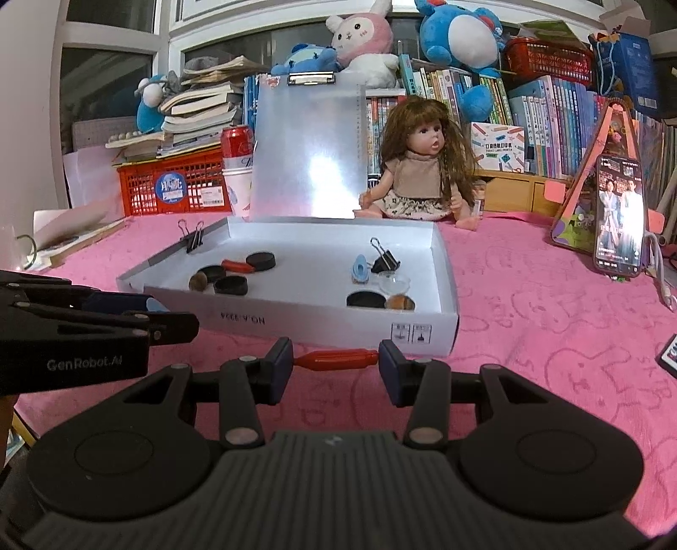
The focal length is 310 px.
### Range to the surface at (x=407, y=320) in centimetres?
19.5 cm.

### Range to the surface at (x=252, y=15) in centimetres?
67.6 cm.

### Range to the surface at (x=502, y=274) in centimetres?
32.6 cm.

